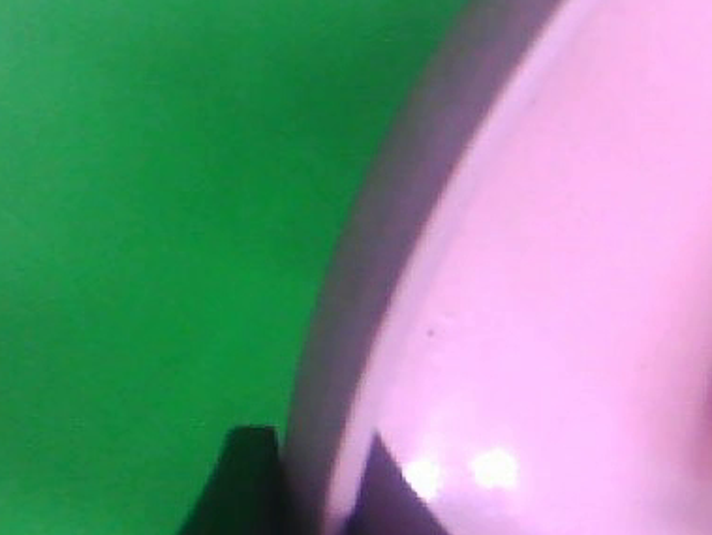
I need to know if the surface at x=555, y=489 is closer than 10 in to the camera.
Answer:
yes
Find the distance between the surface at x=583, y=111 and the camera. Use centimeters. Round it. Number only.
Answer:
12
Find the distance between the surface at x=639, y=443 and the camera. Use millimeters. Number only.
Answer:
146
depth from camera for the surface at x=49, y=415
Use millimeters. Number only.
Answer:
246
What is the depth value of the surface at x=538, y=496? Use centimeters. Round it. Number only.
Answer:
14
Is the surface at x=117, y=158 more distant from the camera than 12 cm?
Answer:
yes
